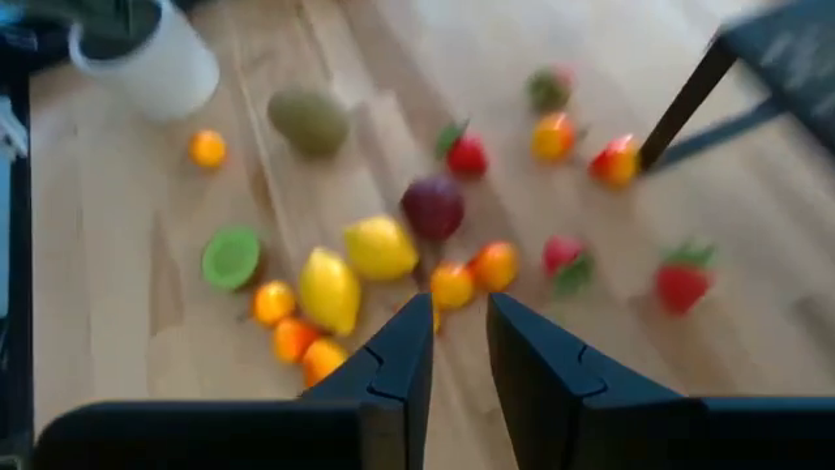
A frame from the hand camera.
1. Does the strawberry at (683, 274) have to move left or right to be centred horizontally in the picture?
left
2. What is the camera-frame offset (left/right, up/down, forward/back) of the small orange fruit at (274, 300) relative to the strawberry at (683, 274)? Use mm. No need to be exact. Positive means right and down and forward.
-273, +22, +34
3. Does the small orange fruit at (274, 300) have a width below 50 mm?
Yes.
